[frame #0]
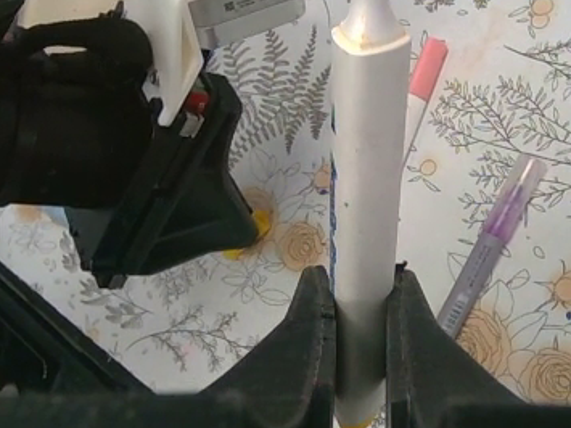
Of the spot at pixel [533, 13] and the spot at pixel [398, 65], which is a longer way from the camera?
spot at pixel [533, 13]
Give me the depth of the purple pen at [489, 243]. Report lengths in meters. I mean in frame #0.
0.266
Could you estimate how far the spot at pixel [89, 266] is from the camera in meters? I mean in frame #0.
0.273
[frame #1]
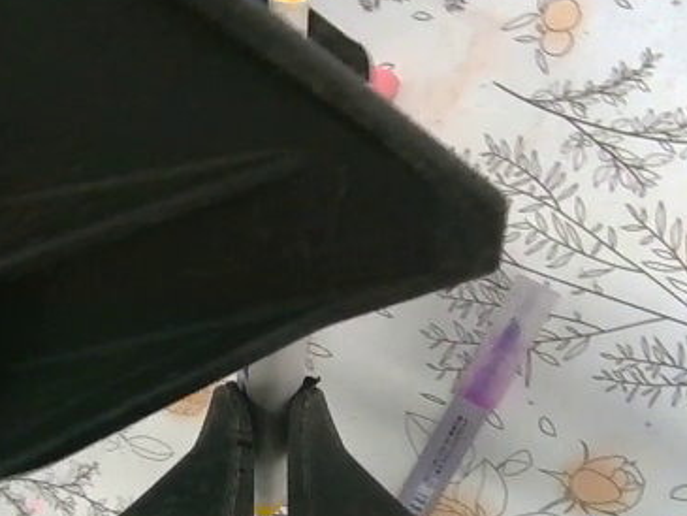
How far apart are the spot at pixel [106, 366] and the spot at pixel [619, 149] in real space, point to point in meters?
0.170
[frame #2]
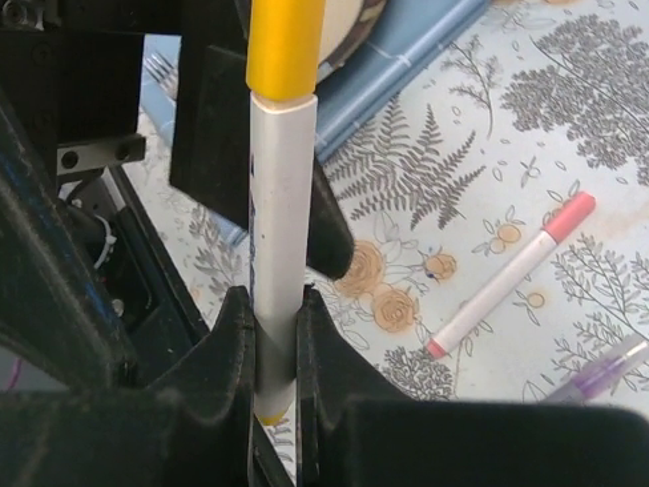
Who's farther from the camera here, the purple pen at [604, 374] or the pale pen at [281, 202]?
purple pen
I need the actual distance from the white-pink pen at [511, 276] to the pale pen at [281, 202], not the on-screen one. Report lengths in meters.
0.231
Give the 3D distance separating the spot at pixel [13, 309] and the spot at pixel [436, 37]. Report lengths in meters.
0.359
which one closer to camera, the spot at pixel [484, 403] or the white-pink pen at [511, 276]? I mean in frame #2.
spot at pixel [484, 403]
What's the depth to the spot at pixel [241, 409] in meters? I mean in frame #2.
0.069
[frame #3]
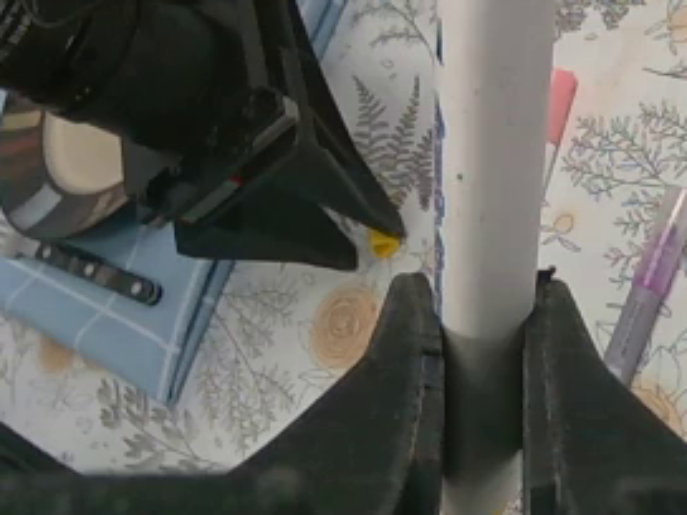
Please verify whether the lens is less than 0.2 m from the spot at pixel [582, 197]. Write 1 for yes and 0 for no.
0
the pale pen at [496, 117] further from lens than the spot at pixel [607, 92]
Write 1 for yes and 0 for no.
0
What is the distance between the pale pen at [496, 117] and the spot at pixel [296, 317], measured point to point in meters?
0.366
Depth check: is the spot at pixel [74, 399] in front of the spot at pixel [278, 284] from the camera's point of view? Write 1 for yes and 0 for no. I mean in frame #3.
0
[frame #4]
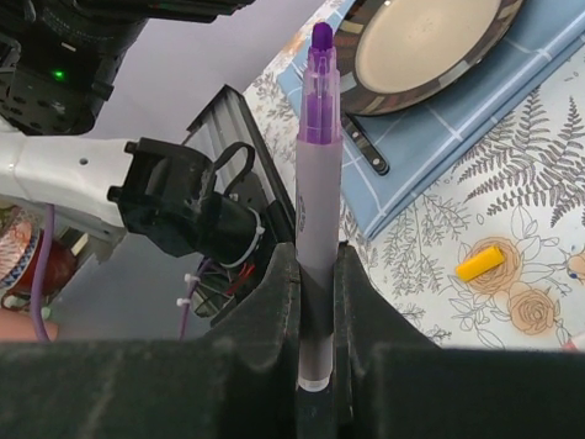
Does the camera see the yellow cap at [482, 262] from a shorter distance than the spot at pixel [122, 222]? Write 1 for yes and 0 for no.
1
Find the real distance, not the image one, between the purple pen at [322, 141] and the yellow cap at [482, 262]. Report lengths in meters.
0.233
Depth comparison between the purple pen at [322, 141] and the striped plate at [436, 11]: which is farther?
striped plate
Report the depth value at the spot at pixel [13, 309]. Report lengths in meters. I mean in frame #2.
0.092
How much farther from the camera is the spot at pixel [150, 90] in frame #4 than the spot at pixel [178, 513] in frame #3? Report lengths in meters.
0.666
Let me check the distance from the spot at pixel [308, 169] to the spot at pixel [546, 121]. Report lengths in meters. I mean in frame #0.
0.130
